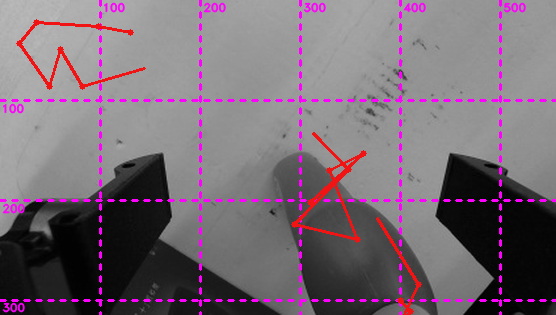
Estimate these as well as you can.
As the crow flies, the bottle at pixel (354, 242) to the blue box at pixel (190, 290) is 7.0 inches.
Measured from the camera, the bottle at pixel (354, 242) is 4.7 inches away.
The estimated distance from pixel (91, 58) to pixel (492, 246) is 11.7 inches.
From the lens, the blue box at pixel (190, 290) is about 9.4 inches away.
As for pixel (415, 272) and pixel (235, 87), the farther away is pixel (235, 87).
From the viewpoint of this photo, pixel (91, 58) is 9.6 inches away.
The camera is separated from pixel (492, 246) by 3.1 inches.
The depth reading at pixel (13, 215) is 10.1 inches.
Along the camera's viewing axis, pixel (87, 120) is 9.8 inches out.
